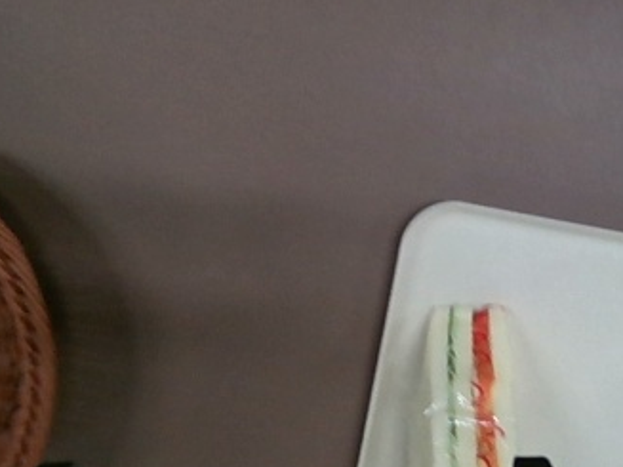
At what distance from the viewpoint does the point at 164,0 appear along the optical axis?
0.47 m

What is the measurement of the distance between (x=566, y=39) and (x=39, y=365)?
1.225 ft

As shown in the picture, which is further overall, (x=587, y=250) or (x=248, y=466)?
(x=248, y=466)

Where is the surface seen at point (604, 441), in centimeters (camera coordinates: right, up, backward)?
(19.8, -14.1, -48.2)

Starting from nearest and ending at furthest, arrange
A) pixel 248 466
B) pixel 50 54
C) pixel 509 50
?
pixel 509 50
pixel 50 54
pixel 248 466

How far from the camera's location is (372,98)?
0.46 metres

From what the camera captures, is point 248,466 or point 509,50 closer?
point 509,50

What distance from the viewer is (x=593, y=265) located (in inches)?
18.26

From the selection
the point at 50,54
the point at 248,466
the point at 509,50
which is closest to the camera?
the point at 509,50

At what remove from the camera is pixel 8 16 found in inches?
18.83

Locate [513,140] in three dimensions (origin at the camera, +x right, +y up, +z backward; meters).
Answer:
(0.129, 0.059, -0.459)

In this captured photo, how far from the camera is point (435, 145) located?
18.29 inches

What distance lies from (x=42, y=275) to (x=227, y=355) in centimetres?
13.1

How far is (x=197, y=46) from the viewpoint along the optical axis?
1.542ft

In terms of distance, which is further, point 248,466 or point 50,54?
point 248,466

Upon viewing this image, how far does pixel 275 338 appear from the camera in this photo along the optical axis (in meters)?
0.50

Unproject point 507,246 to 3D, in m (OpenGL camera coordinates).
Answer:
(0.127, -0.009, -0.468)

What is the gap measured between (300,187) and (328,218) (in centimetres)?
2.7

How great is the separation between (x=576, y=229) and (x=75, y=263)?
0.33 metres

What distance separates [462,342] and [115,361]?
0.753 ft

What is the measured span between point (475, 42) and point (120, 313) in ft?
0.95

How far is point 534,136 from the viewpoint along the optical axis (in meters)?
0.46

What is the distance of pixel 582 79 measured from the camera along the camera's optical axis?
44.8 centimetres
